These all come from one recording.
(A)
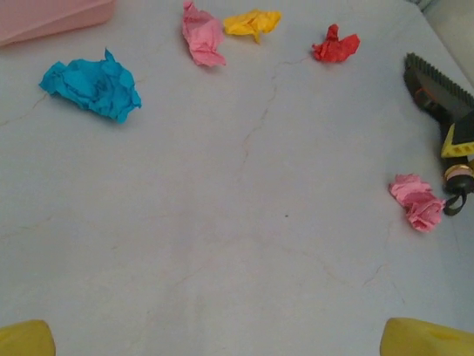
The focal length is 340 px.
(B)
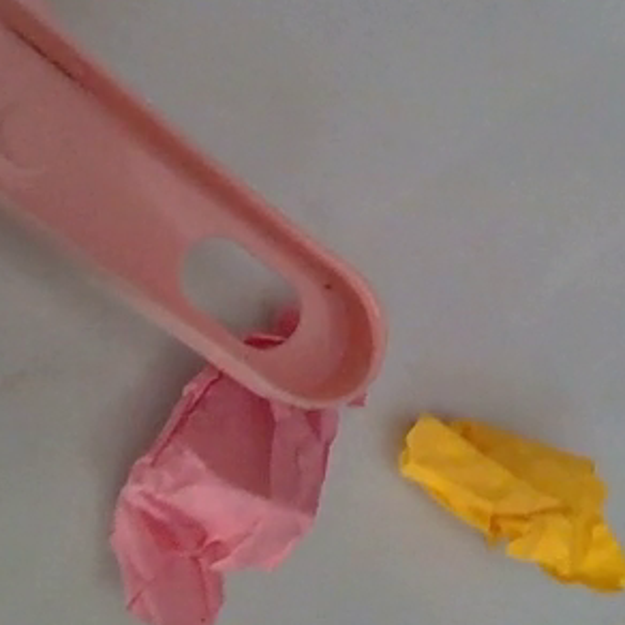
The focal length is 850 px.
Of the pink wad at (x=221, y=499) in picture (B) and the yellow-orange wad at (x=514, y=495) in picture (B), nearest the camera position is the pink wad.
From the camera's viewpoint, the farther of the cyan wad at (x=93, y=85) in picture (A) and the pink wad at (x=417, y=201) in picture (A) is the pink wad.
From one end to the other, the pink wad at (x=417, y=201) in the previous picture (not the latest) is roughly 6.0 centimeters.
